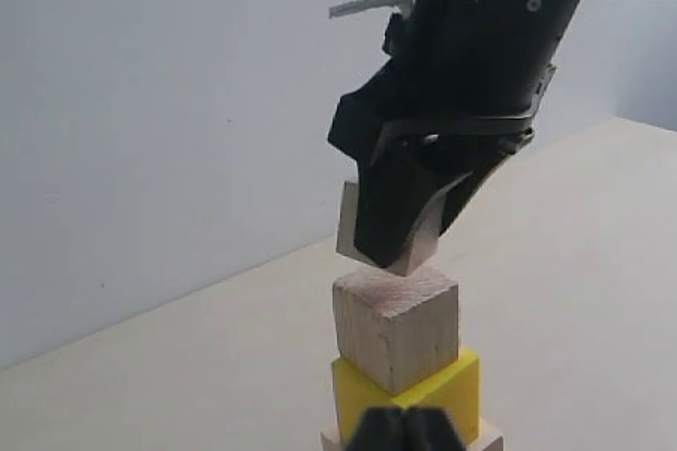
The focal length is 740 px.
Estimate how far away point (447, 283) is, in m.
0.385
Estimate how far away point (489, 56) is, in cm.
29.9
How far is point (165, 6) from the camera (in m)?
0.637
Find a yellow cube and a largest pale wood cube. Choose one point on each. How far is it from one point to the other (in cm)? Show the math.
Yellow cube: pixel (451, 390), depth ≈ 40.2 cm
Largest pale wood cube: pixel (397, 322), depth ≈ 36.7 cm
Difference across the image ≈ 4.9 cm
Depth difference = 40.2 − 36.7 = 3.5 cm
Distance = √(difference across the image² + depth difference²) = √(4.9² + 3.5²) = 6.0 cm
